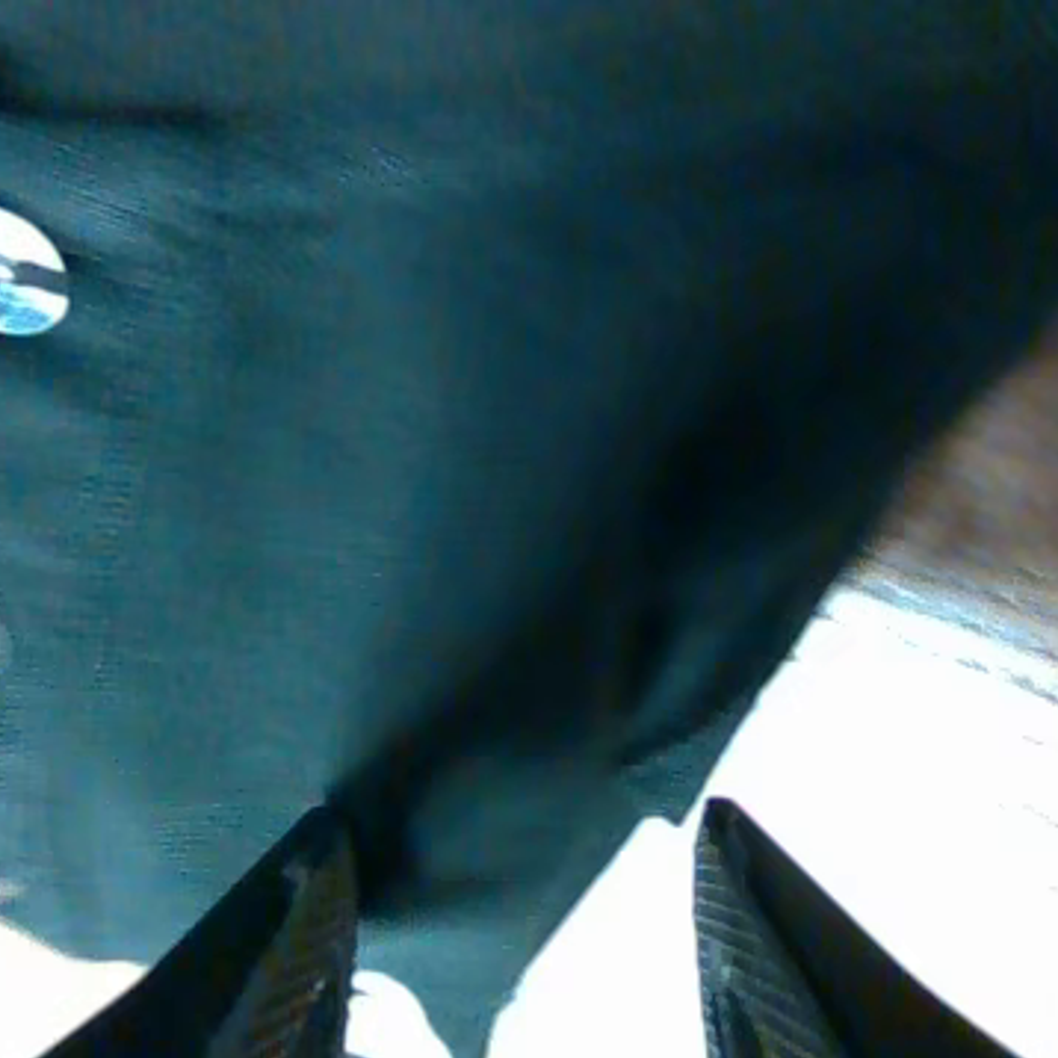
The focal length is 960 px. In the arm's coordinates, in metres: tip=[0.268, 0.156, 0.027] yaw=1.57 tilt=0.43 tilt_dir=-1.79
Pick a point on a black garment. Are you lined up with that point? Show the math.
Black garment: at (468, 444)
Where the gripper would land: (634, 704)
Gap right in the image ≈ -0.022 m
Gap up in the image ≈ 0.033 m
Image right, in the arm's axes = (cos(yaw), sin(yaw)) = (cos(1.57), sin(1.57)) = (0.001, 1.000)
Image up, in the arm's axes = (-sin(yaw), cos(yaw)) = (-1.000, 0.001)
Move = gap right * image right + gap up * image up = -0.022 * (0.001, 1.000) + 0.033 * (-1.000, 0.001) = (-0.033, -0.022) m
Target = tip + move = (0.268, 0.156) + (-0.033, -0.022) = (0.235, 0.134) m
Distance to move = sqrt((-0.033)^2 + (-0.022)^2) = 0.040 m
Lined up (within 0.02 m)? 0.040 >= 0.02, so no
